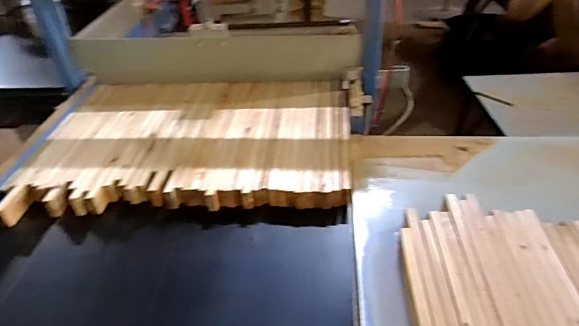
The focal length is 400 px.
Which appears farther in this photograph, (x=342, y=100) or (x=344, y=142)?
(x=342, y=100)

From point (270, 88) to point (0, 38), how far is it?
172.3cm

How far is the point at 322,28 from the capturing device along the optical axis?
6.805 feet

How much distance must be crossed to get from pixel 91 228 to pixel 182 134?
0.319 meters

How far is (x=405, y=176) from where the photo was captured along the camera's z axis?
0.919 m

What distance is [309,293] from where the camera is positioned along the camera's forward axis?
2.336ft

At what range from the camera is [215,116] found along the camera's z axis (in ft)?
3.607

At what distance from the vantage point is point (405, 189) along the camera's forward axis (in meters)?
0.887

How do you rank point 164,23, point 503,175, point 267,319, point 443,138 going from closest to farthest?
1. point 267,319
2. point 503,175
3. point 443,138
4. point 164,23

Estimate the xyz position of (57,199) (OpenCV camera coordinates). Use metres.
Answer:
(-0.513, 0.081, 0.889)

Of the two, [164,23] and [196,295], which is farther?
[164,23]

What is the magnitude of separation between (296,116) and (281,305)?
52.8 cm

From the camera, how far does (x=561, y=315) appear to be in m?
0.608

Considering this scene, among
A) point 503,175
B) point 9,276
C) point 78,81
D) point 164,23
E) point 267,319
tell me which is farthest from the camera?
point 164,23

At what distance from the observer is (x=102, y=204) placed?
2.931 ft

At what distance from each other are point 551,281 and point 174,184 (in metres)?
0.725

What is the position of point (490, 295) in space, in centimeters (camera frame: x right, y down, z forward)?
(31.1, 20.4, 62.9)

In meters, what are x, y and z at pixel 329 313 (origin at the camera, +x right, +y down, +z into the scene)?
(0.067, 0.254, 0.683)

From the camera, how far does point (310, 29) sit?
83.05 inches

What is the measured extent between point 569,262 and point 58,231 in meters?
0.977

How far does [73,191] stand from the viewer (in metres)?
0.885

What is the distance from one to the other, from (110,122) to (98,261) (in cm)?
44.6

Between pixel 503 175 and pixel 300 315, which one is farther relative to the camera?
pixel 503 175
